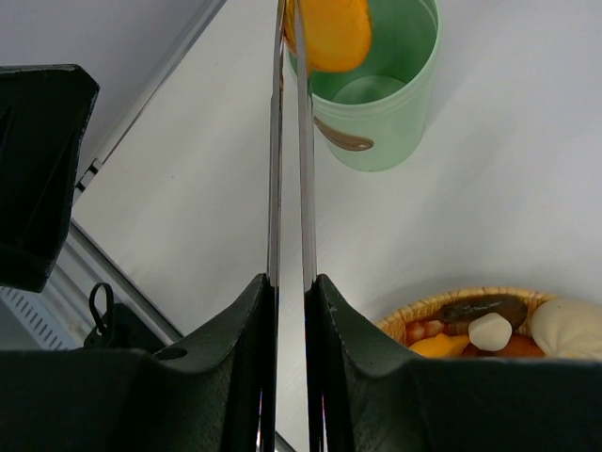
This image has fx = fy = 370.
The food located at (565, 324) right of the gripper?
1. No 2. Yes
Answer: 2
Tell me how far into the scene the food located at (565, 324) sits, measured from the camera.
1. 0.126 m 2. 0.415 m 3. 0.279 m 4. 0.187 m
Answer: 3
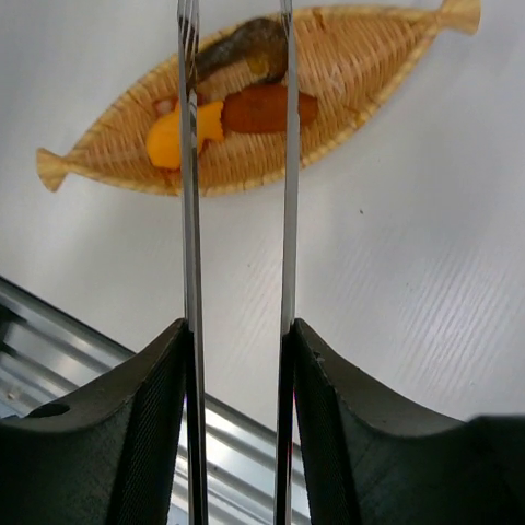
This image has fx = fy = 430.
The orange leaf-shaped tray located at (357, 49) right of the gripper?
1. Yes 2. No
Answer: 1
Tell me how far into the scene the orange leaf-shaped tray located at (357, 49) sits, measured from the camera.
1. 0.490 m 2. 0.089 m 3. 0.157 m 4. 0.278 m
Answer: 4
